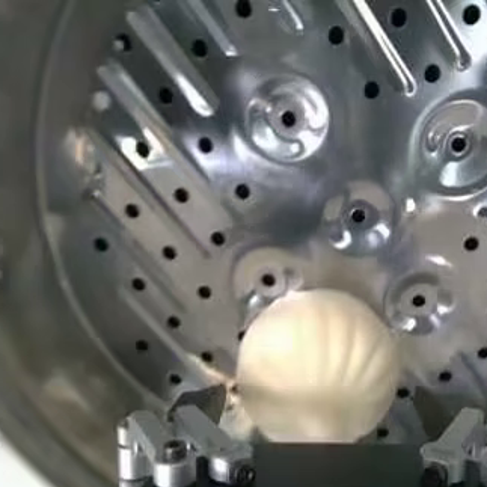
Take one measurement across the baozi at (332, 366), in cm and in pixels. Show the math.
Physical size ≈ 7.9 cm
Edge pixels: (237, 366), (400, 366)
Size in pixels = 400 - 237 = 163 px
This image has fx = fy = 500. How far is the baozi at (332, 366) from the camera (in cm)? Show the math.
Depth = focal length · physical size / size in pixels = 500 · 7.9 / 163 = 24.2 cm
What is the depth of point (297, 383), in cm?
23.3
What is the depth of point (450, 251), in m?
0.23
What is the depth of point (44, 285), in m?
0.22
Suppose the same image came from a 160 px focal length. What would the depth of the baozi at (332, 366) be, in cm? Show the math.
Depth = focal length · physical size / size in pixels = 160 · 7.9 / 163 = 7.8 cm
